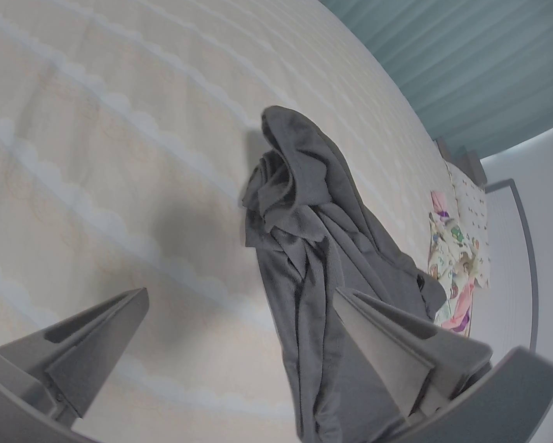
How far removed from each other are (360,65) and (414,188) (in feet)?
1.34

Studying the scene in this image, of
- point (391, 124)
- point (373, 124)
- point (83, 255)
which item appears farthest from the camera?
point (391, 124)

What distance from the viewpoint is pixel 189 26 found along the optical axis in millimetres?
162

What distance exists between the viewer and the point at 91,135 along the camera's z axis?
3.82 inches

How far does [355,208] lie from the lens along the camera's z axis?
0.22 m

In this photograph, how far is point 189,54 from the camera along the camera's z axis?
0.509ft

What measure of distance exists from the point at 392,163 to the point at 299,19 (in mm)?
420

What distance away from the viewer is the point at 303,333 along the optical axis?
174mm

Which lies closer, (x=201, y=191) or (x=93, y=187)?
(x=93, y=187)

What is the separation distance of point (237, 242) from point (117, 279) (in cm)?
9.0

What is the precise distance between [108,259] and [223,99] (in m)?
0.17

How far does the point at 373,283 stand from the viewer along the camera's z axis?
0.25m

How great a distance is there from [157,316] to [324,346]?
0.502 feet

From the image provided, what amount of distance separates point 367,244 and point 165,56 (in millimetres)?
317

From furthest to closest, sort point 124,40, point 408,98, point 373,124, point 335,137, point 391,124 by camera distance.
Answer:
point 408,98, point 391,124, point 373,124, point 335,137, point 124,40

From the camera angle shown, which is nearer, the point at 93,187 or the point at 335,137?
the point at 93,187

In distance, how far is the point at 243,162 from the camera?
6.86 inches

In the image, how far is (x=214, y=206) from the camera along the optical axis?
0.15 metres

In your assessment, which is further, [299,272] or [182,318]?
[299,272]

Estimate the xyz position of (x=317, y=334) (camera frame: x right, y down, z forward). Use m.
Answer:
(0.040, 0.103, 0.177)

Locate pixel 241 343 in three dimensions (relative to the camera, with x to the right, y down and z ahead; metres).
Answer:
(-0.024, 0.096, 0.146)

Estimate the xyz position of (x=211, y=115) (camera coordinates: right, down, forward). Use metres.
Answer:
(-0.058, -0.096, 0.161)

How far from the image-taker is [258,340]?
0.15m
